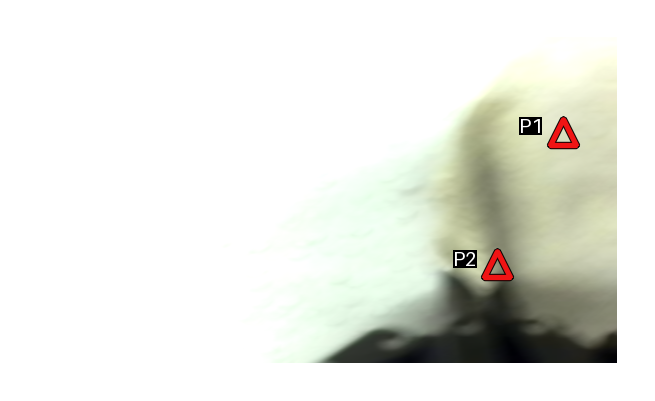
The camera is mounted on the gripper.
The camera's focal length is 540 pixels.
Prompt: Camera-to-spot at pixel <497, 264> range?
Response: I'd say 164 mm.

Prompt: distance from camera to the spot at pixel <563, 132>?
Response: That's 156 mm.

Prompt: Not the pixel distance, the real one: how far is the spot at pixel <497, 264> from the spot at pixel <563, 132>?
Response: About 44 mm apart.

